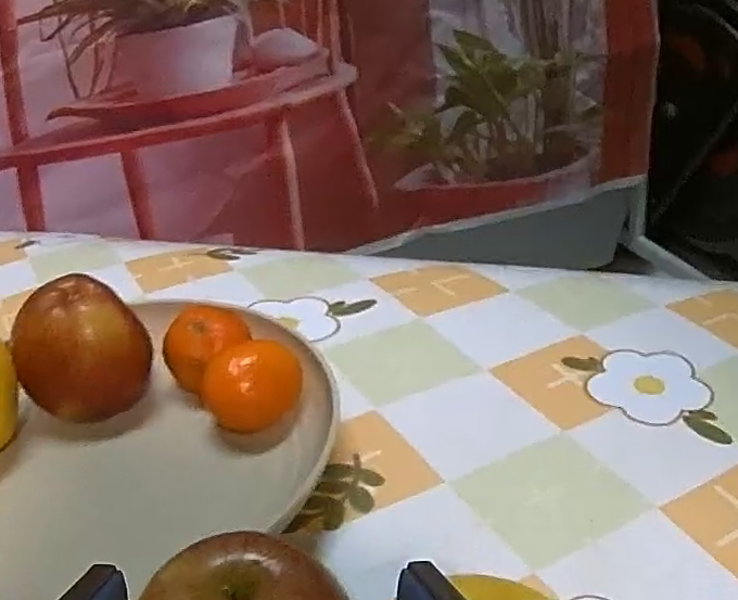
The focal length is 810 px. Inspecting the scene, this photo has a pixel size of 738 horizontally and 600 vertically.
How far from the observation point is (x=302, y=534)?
0.284m

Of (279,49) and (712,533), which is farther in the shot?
(279,49)

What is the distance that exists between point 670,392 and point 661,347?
0.036 meters

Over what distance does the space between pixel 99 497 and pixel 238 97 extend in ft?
2.424

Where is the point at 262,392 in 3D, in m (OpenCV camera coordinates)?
(-0.042, 0.036, 0.319)

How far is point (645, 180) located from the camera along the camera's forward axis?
1.305 metres

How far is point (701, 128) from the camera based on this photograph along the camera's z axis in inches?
48.72

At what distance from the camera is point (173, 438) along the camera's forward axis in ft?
1.081

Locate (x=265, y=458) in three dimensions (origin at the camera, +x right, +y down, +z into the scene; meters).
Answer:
(-0.041, 0.063, 0.316)

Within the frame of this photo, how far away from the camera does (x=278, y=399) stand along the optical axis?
321mm

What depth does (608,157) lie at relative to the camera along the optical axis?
4.075ft

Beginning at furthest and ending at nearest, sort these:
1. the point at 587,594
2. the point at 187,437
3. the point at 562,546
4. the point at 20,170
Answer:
the point at 20,170, the point at 187,437, the point at 562,546, the point at 587,594

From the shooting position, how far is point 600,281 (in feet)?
1.417

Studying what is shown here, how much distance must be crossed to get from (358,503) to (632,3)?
1071 mm

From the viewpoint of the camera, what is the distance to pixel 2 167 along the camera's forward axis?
87.0 centimetres

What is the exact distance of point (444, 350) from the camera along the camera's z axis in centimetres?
38.2

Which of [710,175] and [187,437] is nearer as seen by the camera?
[187,437]

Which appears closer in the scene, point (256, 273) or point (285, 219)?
point (256, 273)

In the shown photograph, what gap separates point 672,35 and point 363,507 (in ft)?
3.861

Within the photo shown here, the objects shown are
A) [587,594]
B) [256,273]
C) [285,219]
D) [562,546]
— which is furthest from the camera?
[285,219]

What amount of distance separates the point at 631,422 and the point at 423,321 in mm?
124

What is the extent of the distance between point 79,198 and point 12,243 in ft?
1.291

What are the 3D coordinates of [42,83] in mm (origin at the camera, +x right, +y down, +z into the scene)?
(-363, -256, 850)
